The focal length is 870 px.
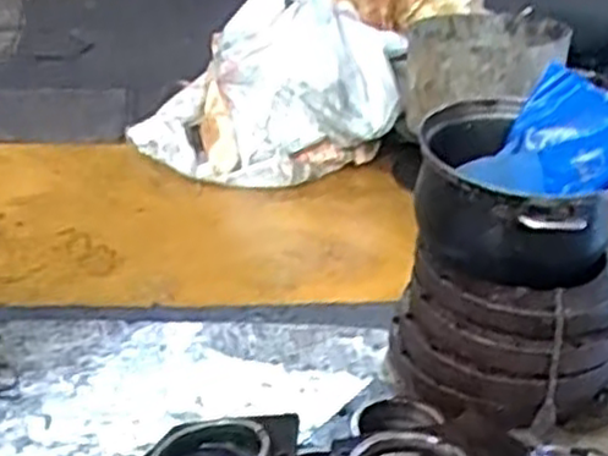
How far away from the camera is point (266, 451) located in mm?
774

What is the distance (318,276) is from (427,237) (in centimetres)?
30.6

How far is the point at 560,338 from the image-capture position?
33.97 inches

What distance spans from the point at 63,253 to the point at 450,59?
0.644m

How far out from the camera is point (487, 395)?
0.913m

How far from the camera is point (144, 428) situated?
87.5 cm

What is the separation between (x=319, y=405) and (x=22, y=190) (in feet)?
1.865

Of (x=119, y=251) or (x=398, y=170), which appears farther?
(x=398, y=170)

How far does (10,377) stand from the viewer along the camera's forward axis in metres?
0.902

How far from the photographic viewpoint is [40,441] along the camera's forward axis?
84.4 centimetres

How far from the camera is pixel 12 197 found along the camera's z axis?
121.6 cm

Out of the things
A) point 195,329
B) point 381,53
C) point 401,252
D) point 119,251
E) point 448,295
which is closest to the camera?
point 448,295

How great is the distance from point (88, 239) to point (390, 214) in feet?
1.571

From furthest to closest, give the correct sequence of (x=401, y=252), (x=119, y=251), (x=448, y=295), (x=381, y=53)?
(x=381, y=53)
(x=401, y=252)
(x=119, y=251)
(x=448, y=295)

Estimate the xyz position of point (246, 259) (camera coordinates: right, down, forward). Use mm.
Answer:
(-79, 44, 1191)

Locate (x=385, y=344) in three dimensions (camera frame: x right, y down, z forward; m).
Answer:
(0.098, 0.139, 1.028)

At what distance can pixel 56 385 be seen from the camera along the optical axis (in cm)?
90.9

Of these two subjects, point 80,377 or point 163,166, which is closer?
point 80,377

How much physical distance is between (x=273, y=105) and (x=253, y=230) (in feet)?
0.756

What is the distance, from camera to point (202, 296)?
1.133 metres

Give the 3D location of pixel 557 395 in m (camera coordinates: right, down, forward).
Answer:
(0.262, 0.173, 0.889)

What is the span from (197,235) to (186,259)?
0.062 m

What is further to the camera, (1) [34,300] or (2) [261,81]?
(2) [261,81]
